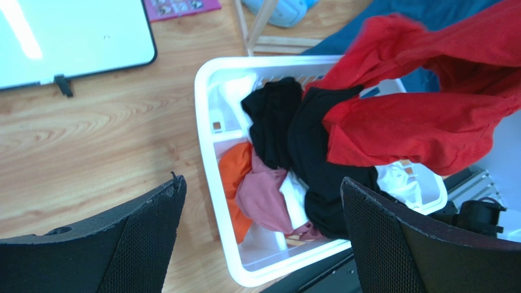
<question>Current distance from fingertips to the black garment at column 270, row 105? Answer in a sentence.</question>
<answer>The black garment at column 270, row 105 is located 30 cm from the end effector's fingertips.</answer>
